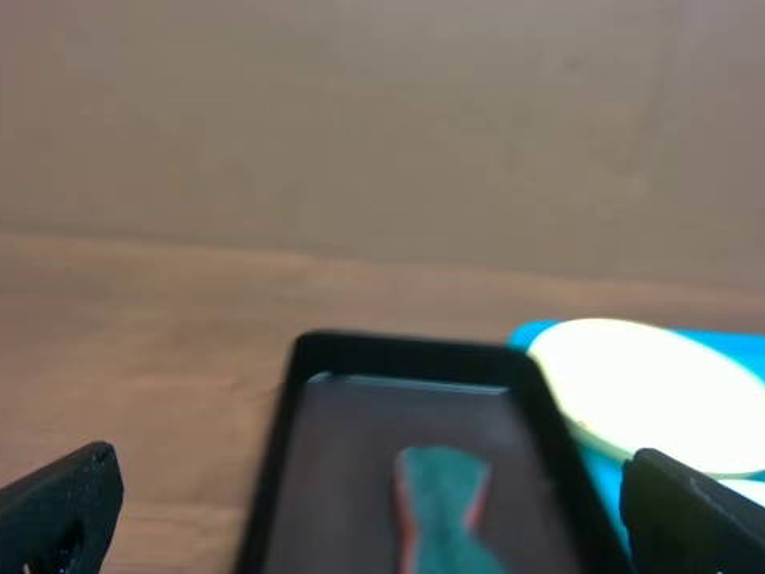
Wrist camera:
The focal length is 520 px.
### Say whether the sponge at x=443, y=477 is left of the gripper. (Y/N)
N

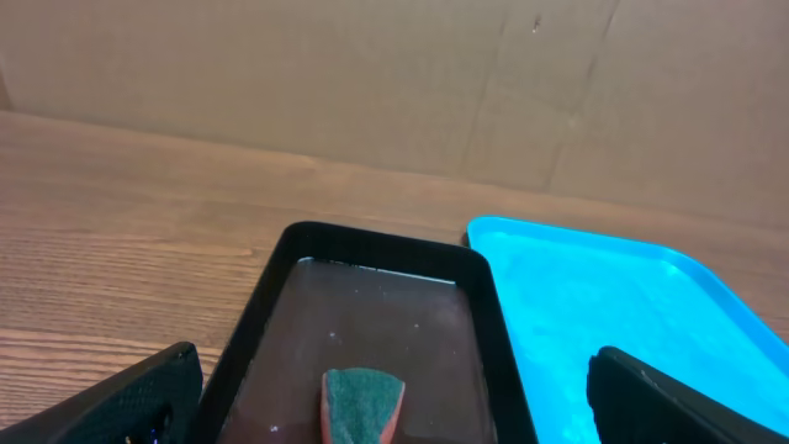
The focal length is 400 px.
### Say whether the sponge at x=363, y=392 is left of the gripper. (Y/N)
Y

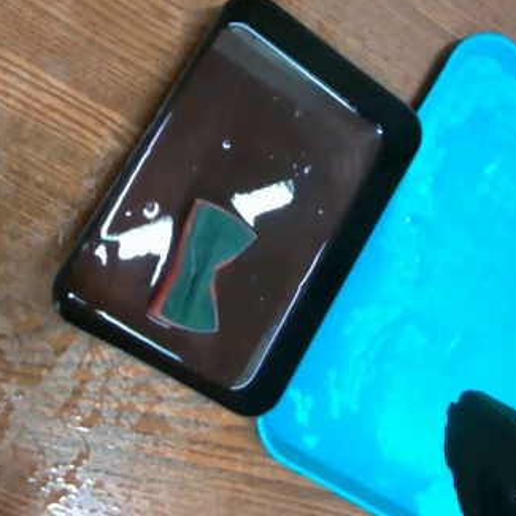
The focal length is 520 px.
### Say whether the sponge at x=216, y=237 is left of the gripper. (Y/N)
N

